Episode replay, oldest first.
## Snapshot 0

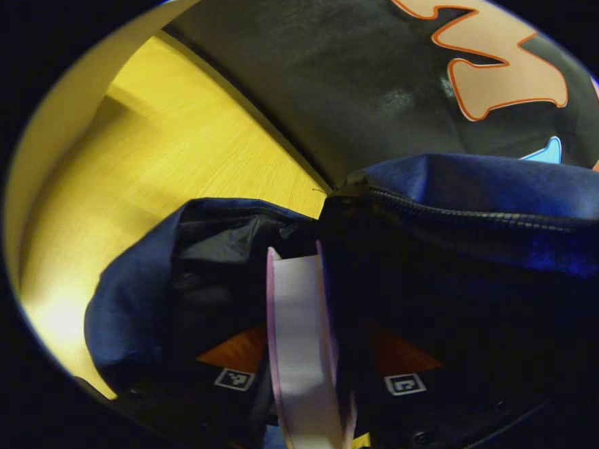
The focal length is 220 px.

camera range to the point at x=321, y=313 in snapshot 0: 3.8 inches
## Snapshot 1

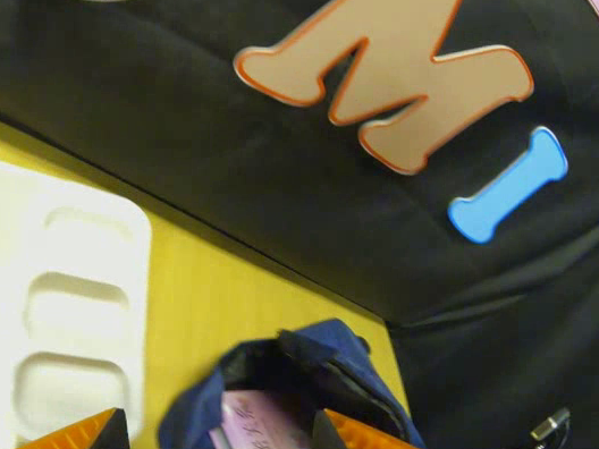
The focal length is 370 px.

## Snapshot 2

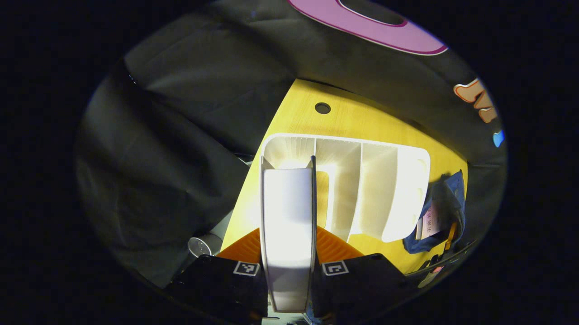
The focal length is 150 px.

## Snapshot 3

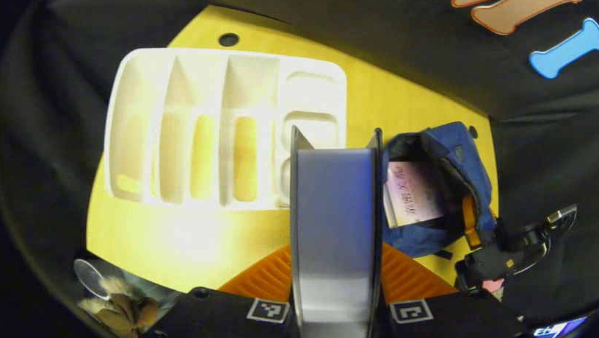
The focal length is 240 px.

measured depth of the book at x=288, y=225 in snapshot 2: 4.0 inches
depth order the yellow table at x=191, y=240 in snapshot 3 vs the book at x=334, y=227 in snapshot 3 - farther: the yellow table
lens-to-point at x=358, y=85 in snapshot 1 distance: 15.5 inches
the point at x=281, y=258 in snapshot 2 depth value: 3.6 inches
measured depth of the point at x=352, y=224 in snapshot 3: 3.9 inches
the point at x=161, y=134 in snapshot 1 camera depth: 17.9 inches
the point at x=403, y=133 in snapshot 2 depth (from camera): 17.3 inches
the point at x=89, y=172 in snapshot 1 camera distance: 21.1 inches
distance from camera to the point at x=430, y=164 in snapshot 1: 18.3 inches
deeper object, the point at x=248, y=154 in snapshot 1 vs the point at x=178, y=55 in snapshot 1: the point at x=248, y=154 in snapshot 1
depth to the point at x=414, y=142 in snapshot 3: 20.4 inches
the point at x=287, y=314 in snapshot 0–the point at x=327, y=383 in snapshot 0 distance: 1.7 inches
